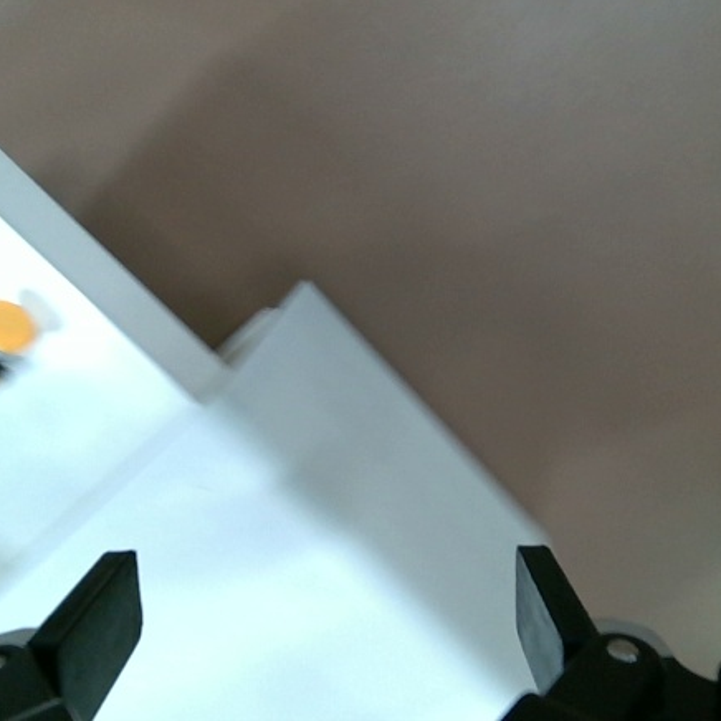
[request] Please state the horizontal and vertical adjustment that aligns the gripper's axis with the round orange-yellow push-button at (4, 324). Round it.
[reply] left by 20 centimetres / up by 4 centimetres
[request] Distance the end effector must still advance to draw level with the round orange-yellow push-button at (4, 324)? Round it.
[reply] approx. 22 centimetres
